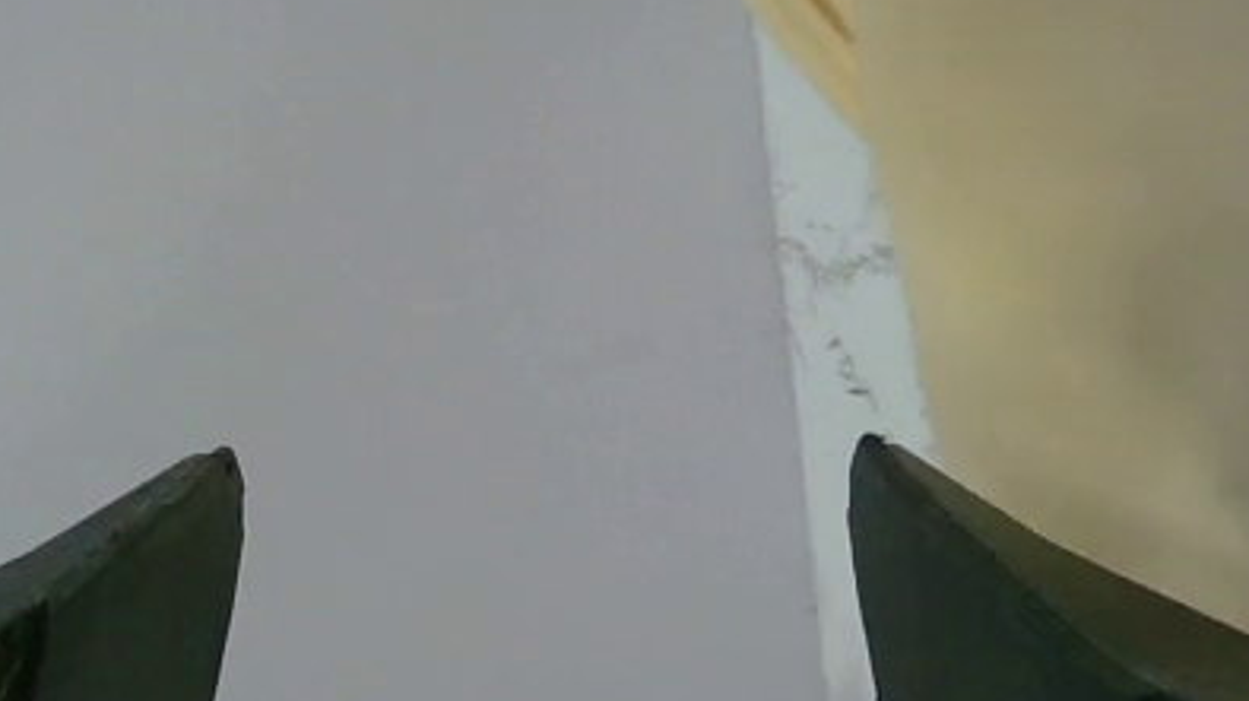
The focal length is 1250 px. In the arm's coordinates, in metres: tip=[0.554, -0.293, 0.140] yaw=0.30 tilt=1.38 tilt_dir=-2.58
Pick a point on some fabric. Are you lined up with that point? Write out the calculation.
Fabric: pixel (1231, 255)
Going straight down, the gripper lands at: (1085, 359)
Error right in the picture ≈ 0.002 m
Error up in the picture ≈ 0.029 m
Picture right, in the arm's axes = (cos(yaw), sin(yaw)) = (cos(0.30), sin(0.30)) = (0.955, 0.296)
Picture up, in the arm's axes = (-sin(yaw), cos(yaw)) = (-0.296, 0.955)
Move = error right · picture right + error up · picture up = 0.002 · (0.955, 0.296) + 0.029 · (-0.296, 0.955) = (-0.007, 0.028) m
Goal = tip + move = (0.554, -0.293) + (-0.007, 0.028) = (0.547, -0.265) m
Distance to move = √((-0.007)² + 0.028²) = 0.029 m
Lined up (within 0.02 m)? 0.029 ≥ 0.02, so no
